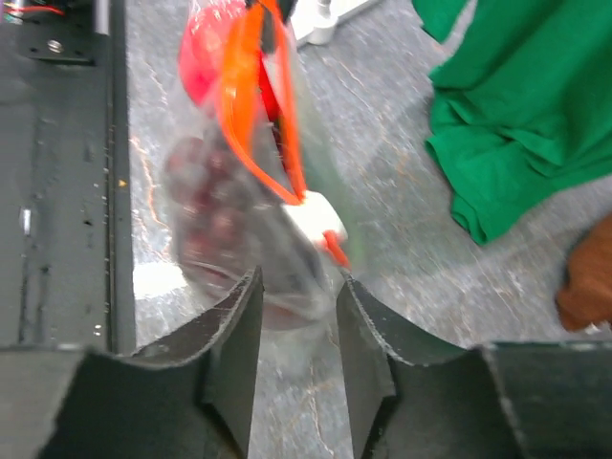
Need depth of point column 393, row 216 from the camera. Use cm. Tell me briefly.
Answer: Roughly 42.0cm from the viewpoint.
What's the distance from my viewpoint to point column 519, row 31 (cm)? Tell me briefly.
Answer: Around 33.3cm.
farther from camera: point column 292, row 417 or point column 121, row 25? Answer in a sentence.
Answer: I think point column 121, row 25.
